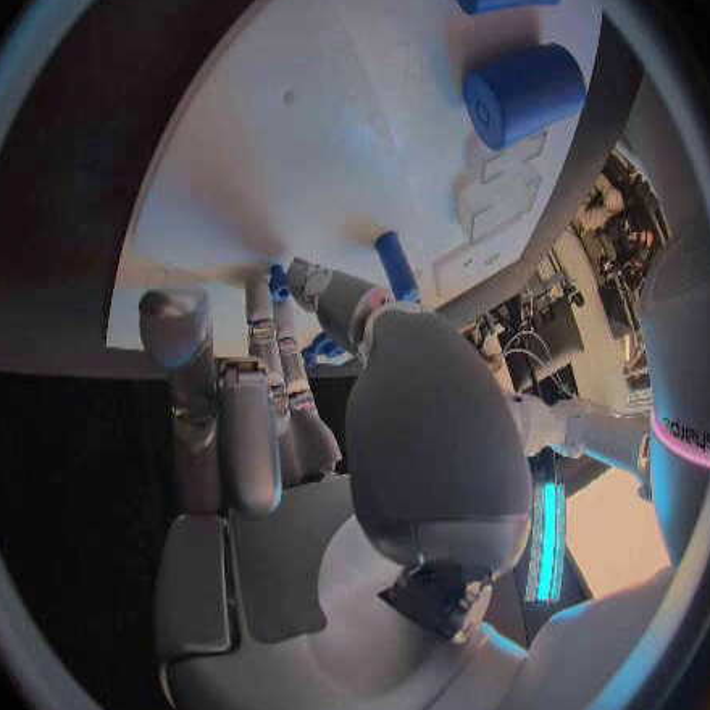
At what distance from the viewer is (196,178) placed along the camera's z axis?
0.065 m

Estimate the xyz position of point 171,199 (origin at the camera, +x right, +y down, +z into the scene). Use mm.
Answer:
(-80, -55, 65)

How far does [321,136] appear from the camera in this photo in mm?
76

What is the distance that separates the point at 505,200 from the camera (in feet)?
0.444

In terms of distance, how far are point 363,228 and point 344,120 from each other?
67mm

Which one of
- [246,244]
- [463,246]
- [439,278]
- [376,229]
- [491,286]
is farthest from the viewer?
[491,286]

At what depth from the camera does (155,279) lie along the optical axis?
0.093m

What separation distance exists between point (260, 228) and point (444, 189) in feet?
0.405

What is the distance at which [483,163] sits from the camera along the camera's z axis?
0.111 meters

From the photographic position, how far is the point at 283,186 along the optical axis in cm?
9.0

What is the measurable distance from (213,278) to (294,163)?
7.9 centimetres

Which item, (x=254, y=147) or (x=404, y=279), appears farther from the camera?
(x=404, y=279)

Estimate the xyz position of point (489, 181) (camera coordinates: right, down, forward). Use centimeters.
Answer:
(9.8, -9.8, 12.0)

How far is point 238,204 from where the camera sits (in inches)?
3.38

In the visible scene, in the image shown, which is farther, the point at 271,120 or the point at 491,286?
the point at 491,286

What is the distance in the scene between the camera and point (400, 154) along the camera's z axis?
96 millimetres

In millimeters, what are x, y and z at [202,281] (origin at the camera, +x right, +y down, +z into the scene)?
(-97, -38, 114)

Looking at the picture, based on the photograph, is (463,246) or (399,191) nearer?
(399,191)

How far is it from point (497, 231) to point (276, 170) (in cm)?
22.7

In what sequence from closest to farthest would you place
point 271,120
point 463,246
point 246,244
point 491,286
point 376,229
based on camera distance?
1. point 271,120
2. point 246,244
3. point 376,229
4. point 463,246
5. point 491,286

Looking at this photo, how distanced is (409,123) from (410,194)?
4.5 centimetres

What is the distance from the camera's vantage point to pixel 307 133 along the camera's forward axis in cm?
7.3

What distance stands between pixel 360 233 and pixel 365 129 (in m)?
0.064
